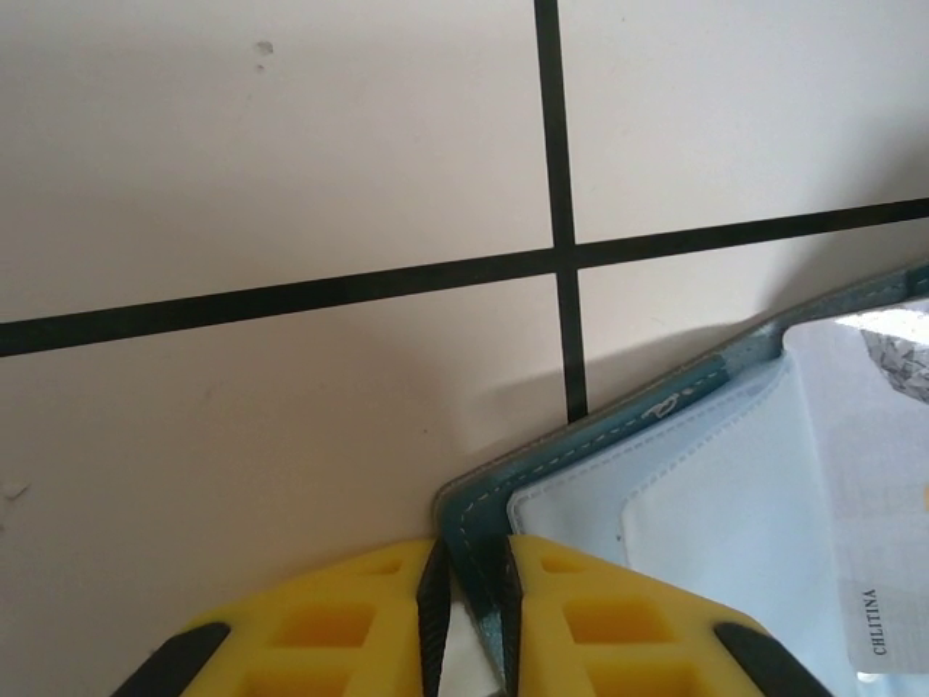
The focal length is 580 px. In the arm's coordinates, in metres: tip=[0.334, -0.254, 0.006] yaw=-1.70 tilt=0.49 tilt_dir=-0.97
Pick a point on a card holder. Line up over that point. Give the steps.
Card holder: at (682, 478)
Where the gripper would land: (470, 561)
Gap right in the image ≈ 0.037 m
Gap up in the image ≈ 0.011 m
Image right, in the arm's axes = (cos(yaw), sin(yaw)) = (cos(-1.70), sin(-1.70)) = (-0.129, -0.992)
Image up, in the arm's axes = (-sin(yaw), cos(yaw)) = (0.992, -0.129)
Move = gap right × image right + gap up × image up = 0.037 × (-0.129, -0.992) + 0.011 × (0.992, -0.129) = (0.006, -0.038) m
Target = tip + move = (0.334, -0.254) + (0.006, -0.038) = (0.340, -0.292) m
Distance to move = √(0.006² + (-0.038)²) = 0.038 m
Lined up to begin with (within 0.02 m)? 0.038 ≥ 0.02, so no
